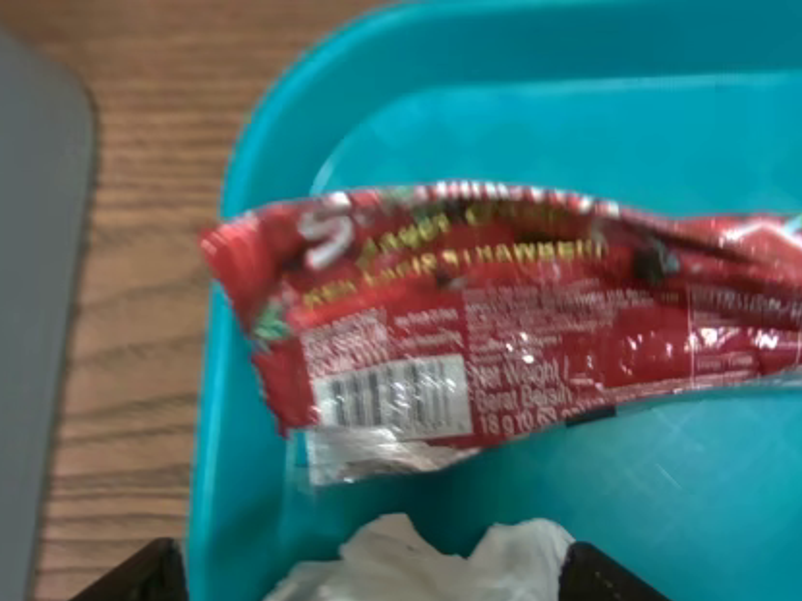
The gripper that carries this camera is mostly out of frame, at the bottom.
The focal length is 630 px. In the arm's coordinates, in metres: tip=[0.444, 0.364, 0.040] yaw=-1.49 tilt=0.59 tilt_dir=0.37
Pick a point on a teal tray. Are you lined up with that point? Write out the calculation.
Teal tray: at (789, 505)
Spot straight below the gripper: (397, 542)
Error right in the picture ≈ 0.078 m
Error up in the picture ≈ 0.007 m
Picture right, in the arm's axes = (cos(yaw), sin(yaw)) = (cos(-1.49), sin(-1.49)) = (0.081, -0.997)
Picture up, in the arm's axes = (-sin(yaw), cos(yaw)) = (0.997, 0.081)
Move = error right × picture right + error up × picture up = 0.078 × (0.081, -0.997) + 0.007 × (0.997, 0.081) = (0.013, -0.077) m
New position = tip + move = (0.444, 0.364) + (0.013, -0.077) = (0.457, 0.287) m
Length of the move = √(0.013² + (-0.077)²) = 0.078 m
Lined up (within 0.02 m)? 0.078 ≥ 0.02, so no
